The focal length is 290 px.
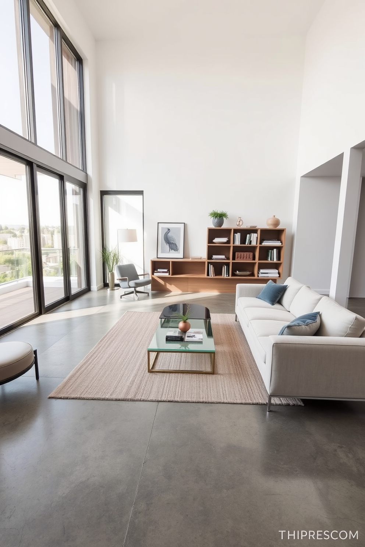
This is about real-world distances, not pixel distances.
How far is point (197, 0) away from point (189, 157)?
2.78m

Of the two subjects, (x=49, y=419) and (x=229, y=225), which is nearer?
(x=49, y=419)

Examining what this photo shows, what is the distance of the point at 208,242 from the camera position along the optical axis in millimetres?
6895

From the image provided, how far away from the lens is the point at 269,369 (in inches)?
94.3

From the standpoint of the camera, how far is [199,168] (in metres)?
6.86

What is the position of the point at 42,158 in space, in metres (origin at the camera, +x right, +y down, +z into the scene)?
(-2.24, -1.83, 4.66)

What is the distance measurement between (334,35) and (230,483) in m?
6.39

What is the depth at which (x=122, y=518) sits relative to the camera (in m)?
1.54

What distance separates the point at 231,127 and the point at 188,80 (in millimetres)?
1398

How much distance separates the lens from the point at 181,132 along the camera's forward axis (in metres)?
6.75

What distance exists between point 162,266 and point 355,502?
587cm

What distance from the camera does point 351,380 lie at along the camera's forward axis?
2340 millimetres

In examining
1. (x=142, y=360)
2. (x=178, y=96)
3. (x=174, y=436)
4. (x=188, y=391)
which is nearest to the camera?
(x=174, y=436)

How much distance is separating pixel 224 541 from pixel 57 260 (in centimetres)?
505

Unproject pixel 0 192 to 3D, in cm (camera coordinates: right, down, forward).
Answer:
(-241, -108, 386)

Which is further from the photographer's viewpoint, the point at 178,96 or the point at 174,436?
the point at 178,96

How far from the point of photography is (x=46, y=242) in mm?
5078

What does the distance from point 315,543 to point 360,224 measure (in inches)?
250

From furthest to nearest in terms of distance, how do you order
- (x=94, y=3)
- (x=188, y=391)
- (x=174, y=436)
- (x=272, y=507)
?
(x=94, y=3), (x=188, y=391), (x=174, y=436), (x=272, y=507)

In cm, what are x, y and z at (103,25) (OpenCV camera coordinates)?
(-166, -522, 615)

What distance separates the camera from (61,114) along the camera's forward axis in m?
5.42

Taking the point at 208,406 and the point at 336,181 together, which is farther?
the point at 336,181

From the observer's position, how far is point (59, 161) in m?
5.25
